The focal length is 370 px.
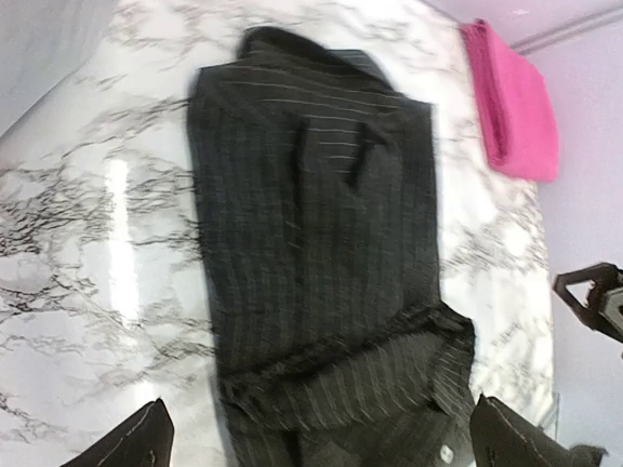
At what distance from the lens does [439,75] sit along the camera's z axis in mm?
432

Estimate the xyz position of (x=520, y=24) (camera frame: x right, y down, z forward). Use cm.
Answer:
(38.9, -39.3, 52.8)

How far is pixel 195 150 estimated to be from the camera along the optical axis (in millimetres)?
224

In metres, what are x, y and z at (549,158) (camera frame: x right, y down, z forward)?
(0.417, -0.133, 0.536)

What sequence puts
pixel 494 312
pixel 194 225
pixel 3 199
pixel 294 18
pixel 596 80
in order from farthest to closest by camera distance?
pixel 596 80, pixel 494 312, pixel 294 18, pixel 194 225, pixel 3 199

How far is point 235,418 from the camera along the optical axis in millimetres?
197

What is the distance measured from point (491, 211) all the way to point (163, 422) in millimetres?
472

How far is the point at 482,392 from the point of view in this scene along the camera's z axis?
0.396 m

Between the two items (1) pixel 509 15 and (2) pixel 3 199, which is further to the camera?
(1) pixel 509 15

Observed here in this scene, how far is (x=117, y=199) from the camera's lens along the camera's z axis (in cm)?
20.0

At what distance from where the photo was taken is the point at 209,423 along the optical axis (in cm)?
21.2

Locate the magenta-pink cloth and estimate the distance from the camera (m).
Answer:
(517,105), 0.471 m

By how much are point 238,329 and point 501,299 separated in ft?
1.253

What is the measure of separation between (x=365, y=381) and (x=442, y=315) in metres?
0.131

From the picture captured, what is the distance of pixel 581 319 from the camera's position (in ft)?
0.865

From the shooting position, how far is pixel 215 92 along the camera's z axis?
0.752 feet

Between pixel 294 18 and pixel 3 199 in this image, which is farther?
pixel 294 18
